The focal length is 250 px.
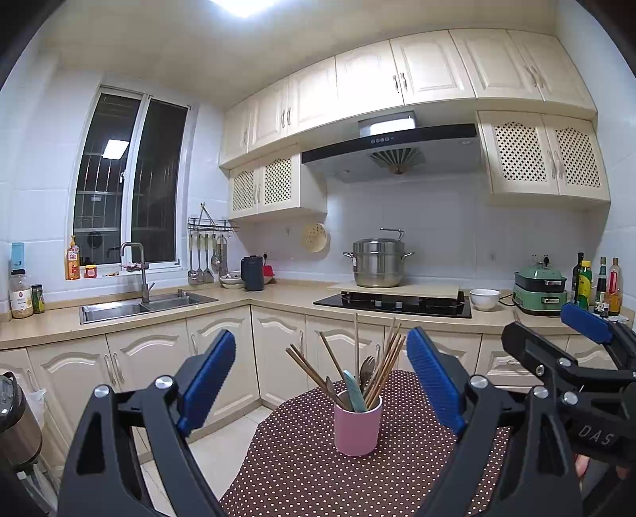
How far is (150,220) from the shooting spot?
4.480 feet

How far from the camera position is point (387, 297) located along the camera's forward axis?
106.1 cm

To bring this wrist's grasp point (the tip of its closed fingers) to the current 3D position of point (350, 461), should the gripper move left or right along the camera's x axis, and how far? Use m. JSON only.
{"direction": "right", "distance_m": 0.052}

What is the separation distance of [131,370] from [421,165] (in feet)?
5.913

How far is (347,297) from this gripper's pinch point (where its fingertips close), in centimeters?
115.3

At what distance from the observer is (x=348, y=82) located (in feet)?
3.497

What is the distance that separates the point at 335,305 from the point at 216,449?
3.316 feet

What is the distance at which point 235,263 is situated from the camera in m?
1.911

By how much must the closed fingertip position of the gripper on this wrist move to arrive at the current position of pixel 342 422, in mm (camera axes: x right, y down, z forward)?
(37, 214, 202)

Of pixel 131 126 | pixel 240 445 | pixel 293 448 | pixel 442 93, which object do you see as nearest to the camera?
pixel 293 448

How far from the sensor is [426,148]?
0.976 meters

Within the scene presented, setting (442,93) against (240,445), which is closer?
(442,93)

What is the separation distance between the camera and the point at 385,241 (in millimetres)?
1138

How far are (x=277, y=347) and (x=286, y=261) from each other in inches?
31.75

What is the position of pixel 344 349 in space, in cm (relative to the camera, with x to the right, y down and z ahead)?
(10.6, 36.9, 103.8)

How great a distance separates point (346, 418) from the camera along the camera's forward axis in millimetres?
328

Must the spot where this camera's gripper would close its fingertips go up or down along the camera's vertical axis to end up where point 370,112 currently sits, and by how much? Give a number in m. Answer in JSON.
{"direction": "up", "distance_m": 0.803}

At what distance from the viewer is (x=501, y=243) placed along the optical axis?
3.521 feet

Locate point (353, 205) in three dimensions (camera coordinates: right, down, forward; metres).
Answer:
(0.223, -0.396, 1.570)

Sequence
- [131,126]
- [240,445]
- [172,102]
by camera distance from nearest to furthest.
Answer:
[240,445], [131,126], [172,102]

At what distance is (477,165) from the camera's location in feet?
3.354

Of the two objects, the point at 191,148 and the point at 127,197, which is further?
the point at 191,148

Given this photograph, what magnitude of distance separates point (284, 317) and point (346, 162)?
86.9cm

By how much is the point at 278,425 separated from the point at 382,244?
3.020 ft

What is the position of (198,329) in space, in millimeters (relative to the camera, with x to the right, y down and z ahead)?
(-592, 308, 1066)

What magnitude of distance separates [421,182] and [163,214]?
171.7cm

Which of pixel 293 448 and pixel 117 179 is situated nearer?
pixel 293 448
